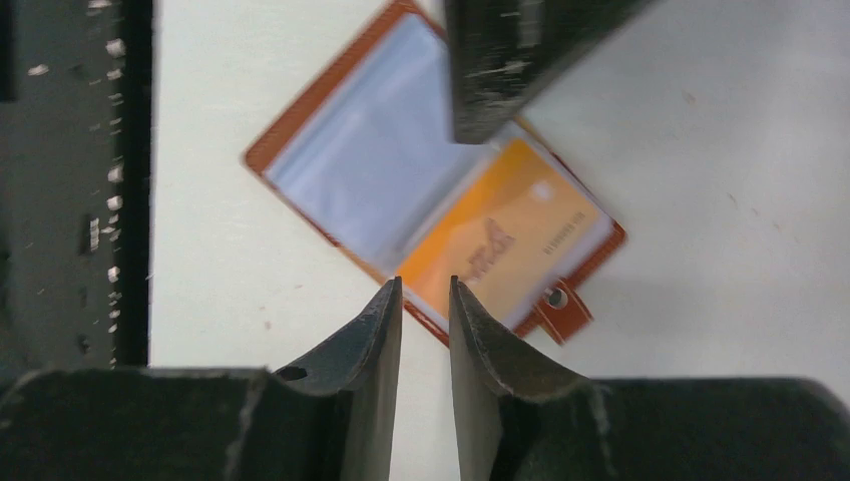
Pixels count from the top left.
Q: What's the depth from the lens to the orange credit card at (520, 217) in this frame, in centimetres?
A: 20 cm.
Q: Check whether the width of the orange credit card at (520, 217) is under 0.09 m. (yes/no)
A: Yes.
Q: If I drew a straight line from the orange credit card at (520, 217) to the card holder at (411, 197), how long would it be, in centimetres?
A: 5 cm.
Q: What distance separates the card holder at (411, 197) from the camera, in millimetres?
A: 204 mm.
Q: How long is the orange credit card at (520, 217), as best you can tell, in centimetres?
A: 9 cm.
